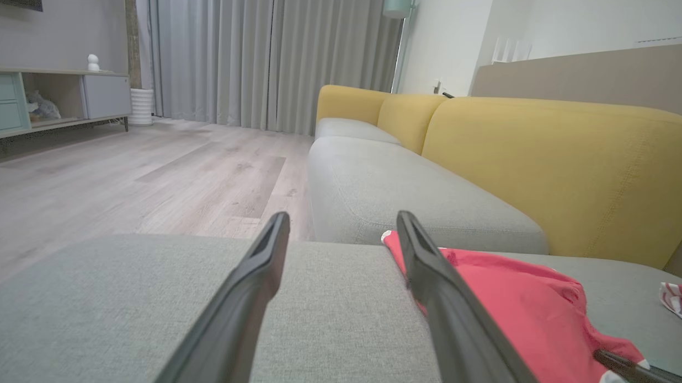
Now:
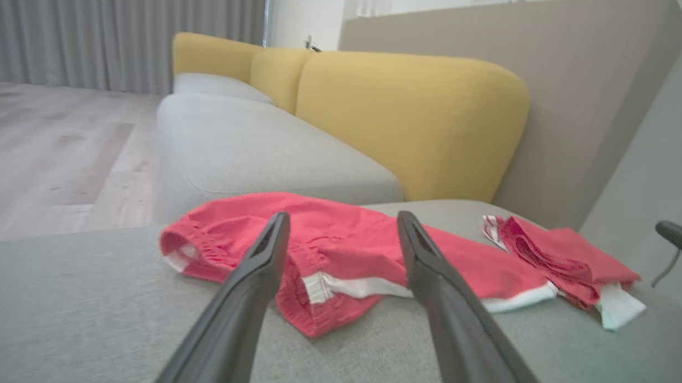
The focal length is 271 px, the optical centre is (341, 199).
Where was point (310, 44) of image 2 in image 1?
[439, 90]
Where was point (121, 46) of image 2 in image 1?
[280, 96]
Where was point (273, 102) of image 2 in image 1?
[401, 143]
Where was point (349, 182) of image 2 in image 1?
[489, 227]
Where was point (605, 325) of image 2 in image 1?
out of view
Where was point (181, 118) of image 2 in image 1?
[335, 157]
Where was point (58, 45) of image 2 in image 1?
[238, 96]
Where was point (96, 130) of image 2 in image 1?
[260, 161]
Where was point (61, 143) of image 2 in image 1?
[238, 169]
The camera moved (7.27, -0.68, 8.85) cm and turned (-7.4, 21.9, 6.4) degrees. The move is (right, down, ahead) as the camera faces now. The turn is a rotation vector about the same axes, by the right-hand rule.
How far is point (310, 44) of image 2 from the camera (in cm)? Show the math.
Same point in image 1: (439, 90)
Lens distortion: small
Without the rotation = (439, 90) rotated by (7.4, -21.9, -6.4) degrees = (319, 49)
Disparity in x = 319 - 310 = 9 px, too small to triangulate
Depth by eye: about 204.2 cm
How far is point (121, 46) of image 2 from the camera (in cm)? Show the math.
Same point in image 1: (280, 96)
Lens distortion: too large to triangulate
Depth by eye: about 252.5 cm
